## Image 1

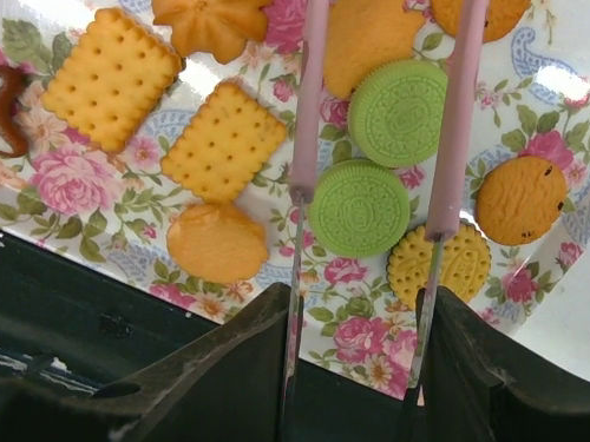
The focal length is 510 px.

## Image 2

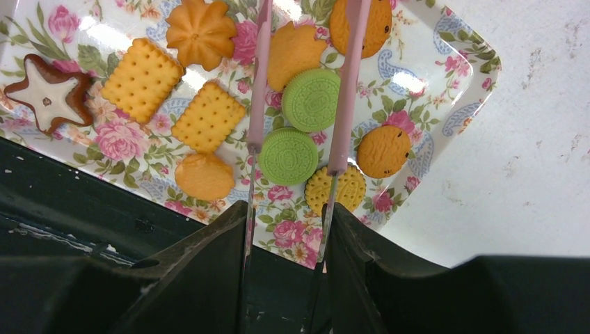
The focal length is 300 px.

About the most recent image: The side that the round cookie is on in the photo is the right.
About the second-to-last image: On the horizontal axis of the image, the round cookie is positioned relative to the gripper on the right.
